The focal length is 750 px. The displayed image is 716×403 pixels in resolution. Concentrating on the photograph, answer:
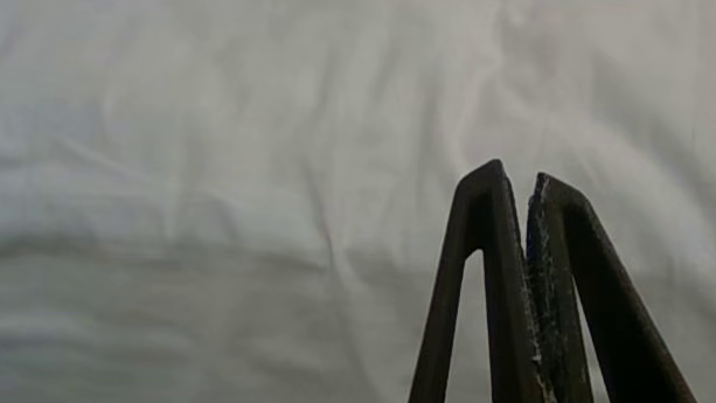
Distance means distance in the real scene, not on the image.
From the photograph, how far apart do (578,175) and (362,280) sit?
90 mm

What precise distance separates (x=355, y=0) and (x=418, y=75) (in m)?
0.05

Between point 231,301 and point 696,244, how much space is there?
17.9 centimetres

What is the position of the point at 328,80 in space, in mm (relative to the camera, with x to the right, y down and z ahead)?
(-11, -49, 314)

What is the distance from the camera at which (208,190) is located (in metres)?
0.30

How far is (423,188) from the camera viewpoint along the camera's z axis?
0.29m

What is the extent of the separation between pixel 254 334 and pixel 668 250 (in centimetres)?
16.5

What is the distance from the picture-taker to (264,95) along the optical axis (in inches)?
12.32

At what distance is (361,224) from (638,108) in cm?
11.6

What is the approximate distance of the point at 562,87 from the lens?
0.30m

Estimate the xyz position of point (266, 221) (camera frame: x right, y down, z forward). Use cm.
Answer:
(-3.3, 0.8, 29.3)

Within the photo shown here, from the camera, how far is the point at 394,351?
29.5cm

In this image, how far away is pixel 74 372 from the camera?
0.35 m

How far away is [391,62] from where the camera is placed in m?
0.32

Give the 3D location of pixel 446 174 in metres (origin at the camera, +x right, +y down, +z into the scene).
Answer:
(0.034, -0.010, 0.286)

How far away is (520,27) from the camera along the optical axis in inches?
12.79

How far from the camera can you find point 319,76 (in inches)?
12.40

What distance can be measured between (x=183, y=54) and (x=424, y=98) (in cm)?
10.3
